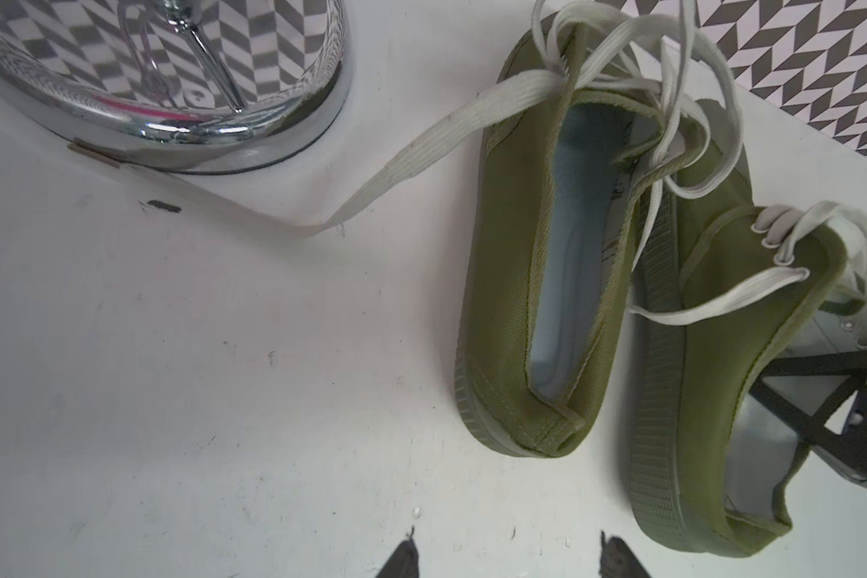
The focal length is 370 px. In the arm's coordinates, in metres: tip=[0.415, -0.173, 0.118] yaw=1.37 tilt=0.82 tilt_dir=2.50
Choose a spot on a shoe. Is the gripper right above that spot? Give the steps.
Shoe: at (695, 350)
Where the gripper would land: (391, 485)
Gap right in the image ≈ 0.162 m
Gap up in the image ≈ 0.066 m
Image right, in the arm's axes = (cos(yaw), sin(yaw)) = (cos(1.37), sin(1.37)) = (0.199, 0.980)
Image up, in the arm's axes = (-sin(yaw), cos(yaw)) = (-0.980, 0.199)
Move = gap right × image right + gap up × image up = 0.162 × (0.199, 0.980) + 0.066 × (-0.980, 0.199) = (-0.032, 0.172) m
New position = tip + move = (0.415, -0.173) + (-0.032, 0.172) = (0.383, -0.001) m
Distance to move = √((-0.032)² + 0.172²) = 0.175 m
Lined up (within 0.02 m)? 0.175 ≥ 0.02, so no
